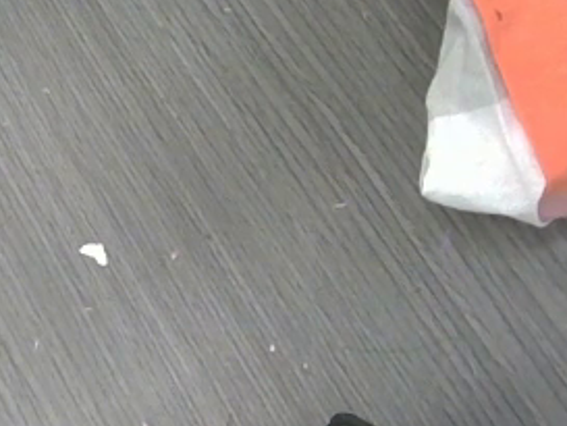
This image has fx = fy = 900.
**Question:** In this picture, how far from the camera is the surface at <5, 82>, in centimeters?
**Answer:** Approximately 32.2 cm.

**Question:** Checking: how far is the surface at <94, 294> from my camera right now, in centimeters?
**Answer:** It's 30.1 cm away.

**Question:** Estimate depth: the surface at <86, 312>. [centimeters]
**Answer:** Maybe 30.0 cm.

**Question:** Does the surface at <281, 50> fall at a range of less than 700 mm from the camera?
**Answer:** Yes.

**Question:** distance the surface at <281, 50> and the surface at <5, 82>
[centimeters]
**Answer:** Looks like 9.8 cm.

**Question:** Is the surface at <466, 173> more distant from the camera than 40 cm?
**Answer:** No.

